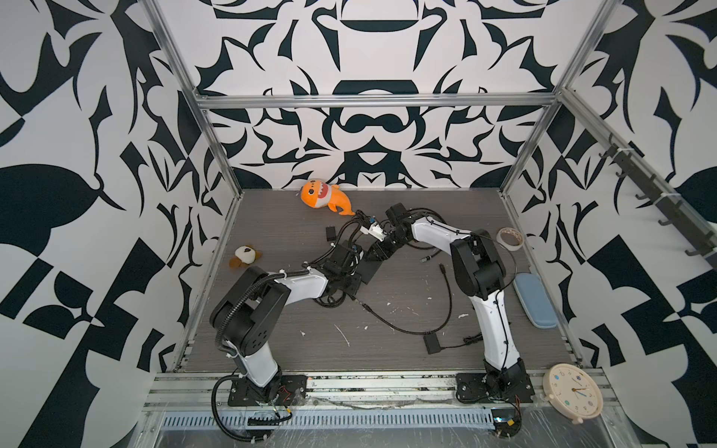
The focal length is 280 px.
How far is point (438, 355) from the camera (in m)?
0.812
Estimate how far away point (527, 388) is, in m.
0.753
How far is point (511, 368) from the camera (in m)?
0.658
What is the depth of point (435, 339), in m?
0.826
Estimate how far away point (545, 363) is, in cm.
80.1
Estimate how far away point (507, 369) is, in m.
0.648
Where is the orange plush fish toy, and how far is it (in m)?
(316, 193), 1.106 m
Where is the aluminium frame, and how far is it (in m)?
(584, 373), 0.753 m
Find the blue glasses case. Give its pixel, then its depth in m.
(536, 301), 0.899 m
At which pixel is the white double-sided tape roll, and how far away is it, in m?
(511, 239), 1.078 m
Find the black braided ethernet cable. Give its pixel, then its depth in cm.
(370, 311), 89.7 cm
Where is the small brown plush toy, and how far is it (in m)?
(245, 255), 0.997 m
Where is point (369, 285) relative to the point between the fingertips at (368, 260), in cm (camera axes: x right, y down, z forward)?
0.1, 7.9, -4.3
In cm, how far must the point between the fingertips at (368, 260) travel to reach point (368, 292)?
11.5
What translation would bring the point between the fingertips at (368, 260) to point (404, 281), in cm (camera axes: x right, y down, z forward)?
12.3, 6.5, -3.6
